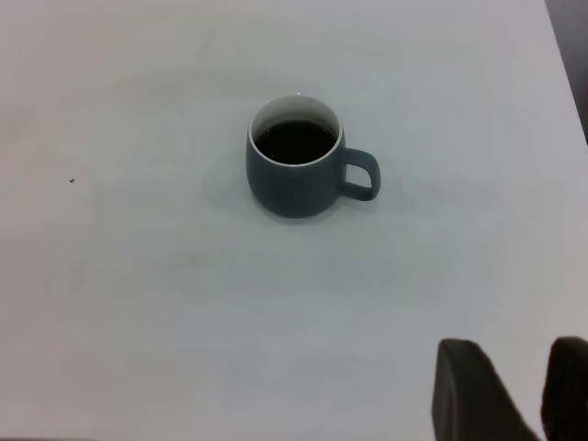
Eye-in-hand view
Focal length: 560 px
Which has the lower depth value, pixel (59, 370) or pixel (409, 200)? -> pixel (59, 370)
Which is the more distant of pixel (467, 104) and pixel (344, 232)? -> pixel (467, 104)
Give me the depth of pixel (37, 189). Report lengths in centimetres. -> 54.9 centimetres
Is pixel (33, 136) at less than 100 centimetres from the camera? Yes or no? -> yes
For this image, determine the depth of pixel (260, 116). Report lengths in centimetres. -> 51.6 centimetres
